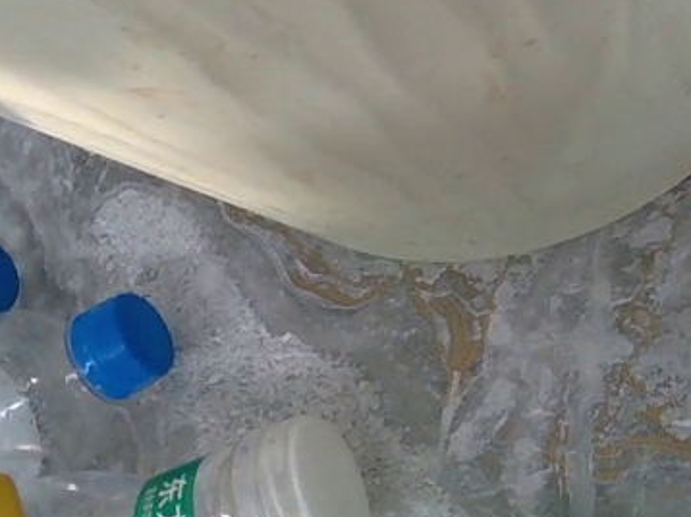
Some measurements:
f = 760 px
Q: Is a leftward move in the image the correct choice for getting from the blue-capped bottle at (8, 394) to the white cap at (300, 496)?
A: no
Q: Sweeping across the image from its left edge, which of the blue-capped bottle at (8, 394) or the white cap at (300, 496) would the gripper draw level with first?
A: the blue-capped bottle
